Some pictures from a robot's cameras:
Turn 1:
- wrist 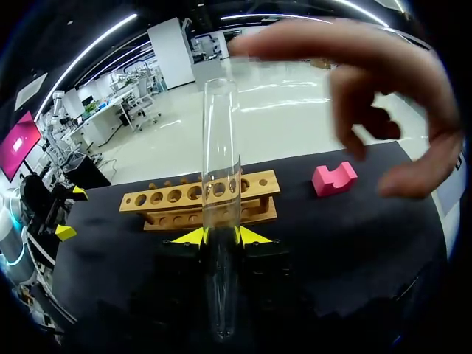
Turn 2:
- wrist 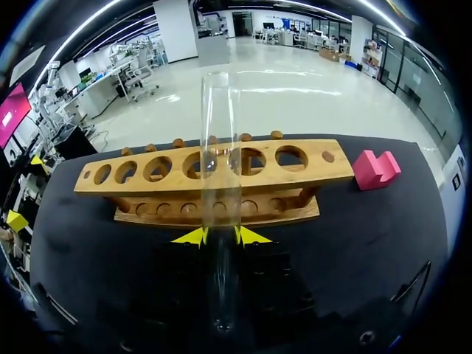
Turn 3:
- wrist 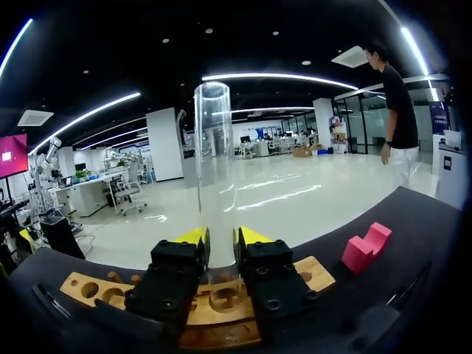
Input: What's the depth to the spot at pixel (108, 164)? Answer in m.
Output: Roughly 3.5 metres.
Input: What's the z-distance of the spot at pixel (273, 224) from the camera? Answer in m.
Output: Roughly 1.7 metres.
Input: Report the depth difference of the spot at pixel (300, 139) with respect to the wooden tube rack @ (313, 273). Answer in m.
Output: Roughly 5.5 metres.
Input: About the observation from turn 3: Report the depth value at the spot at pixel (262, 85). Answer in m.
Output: Roughly 4.2 metres.
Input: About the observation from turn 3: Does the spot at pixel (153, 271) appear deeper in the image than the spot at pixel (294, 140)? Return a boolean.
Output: False
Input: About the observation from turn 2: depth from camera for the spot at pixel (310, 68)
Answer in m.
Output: Roughly 2.6 metres.
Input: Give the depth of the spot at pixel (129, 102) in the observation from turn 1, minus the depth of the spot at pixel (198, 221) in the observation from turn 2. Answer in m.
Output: 2.3 metres.
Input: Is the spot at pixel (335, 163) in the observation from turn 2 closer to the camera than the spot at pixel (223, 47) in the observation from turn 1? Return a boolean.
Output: True
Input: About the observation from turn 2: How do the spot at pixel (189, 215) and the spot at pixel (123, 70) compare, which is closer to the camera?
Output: The spot at pixel (189, 215).
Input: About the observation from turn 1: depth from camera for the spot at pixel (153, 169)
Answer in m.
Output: Roughly 1.7 metres.
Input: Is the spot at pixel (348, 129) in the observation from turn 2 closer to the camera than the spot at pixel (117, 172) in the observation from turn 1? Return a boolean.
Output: True
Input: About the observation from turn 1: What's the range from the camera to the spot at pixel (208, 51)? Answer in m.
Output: Roughly 4.4 metres.
